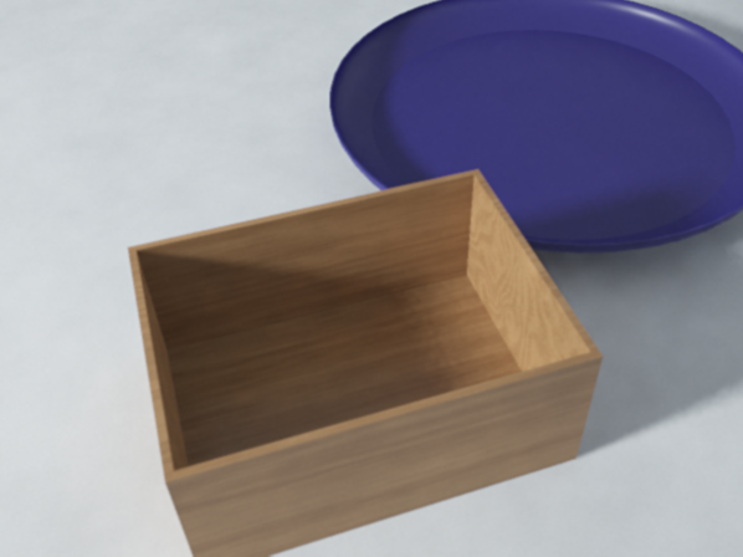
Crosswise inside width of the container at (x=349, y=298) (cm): 9.4
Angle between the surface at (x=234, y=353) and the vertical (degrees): 90
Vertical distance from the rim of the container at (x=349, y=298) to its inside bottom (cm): 5.5
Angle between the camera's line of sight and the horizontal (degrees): 45
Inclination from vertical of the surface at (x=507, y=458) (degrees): 0
